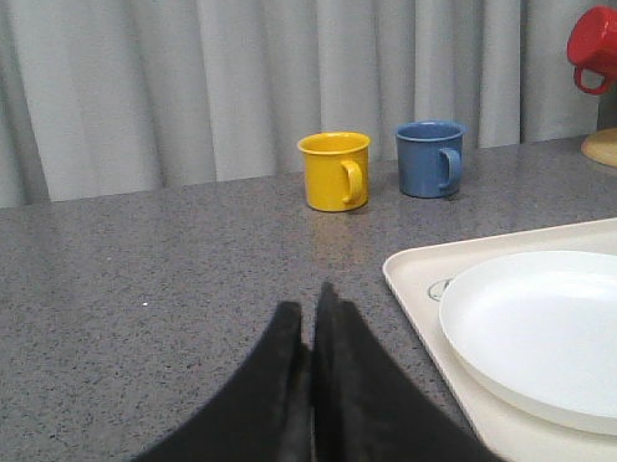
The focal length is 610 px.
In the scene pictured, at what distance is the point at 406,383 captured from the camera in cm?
8.8

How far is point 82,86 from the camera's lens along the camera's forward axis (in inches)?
27.79

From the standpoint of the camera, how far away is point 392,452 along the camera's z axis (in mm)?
69

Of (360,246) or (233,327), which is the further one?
(360,246)

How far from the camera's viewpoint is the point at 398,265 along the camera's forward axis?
51.2cm

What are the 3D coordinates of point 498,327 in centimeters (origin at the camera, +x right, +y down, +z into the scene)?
(13.1, 6.7, 42.4)

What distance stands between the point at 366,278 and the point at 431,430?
0.44 metres

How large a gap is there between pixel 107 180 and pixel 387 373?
71.9cm

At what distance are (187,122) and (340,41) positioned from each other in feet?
0.70

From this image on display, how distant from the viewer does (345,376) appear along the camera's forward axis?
0.293ft

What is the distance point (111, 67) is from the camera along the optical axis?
2.303 feet

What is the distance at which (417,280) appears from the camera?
1.629ft

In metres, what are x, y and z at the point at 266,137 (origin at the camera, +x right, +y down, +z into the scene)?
(-0.052, -0.118, 0.764)

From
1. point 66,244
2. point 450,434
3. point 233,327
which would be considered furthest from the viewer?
point 66,244

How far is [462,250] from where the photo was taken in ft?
1.72

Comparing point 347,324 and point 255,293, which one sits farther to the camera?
point 255,293

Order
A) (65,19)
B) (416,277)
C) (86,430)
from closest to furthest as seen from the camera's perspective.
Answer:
(86,430)
(416,277)
(65,19)

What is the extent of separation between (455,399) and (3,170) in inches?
24.04

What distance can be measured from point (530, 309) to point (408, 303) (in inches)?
3.42

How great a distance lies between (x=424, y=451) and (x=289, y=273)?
0.46m

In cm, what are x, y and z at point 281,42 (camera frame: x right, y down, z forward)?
(-3.3, -23.0, 73.6)

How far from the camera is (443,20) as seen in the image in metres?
0.73

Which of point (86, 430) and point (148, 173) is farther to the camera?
point (148, 173)
